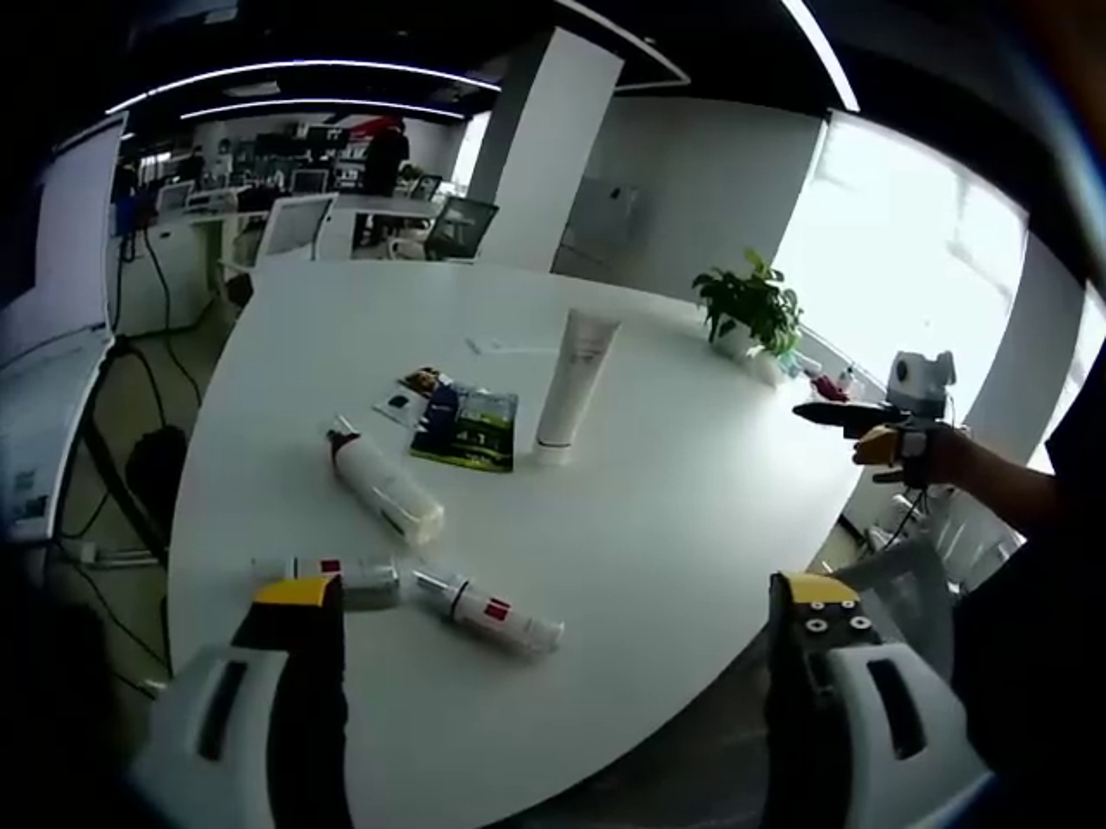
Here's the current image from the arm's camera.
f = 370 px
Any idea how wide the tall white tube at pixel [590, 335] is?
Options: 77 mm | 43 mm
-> 43 mm
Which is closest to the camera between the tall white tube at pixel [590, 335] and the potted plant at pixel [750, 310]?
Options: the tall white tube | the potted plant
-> the tall white tube
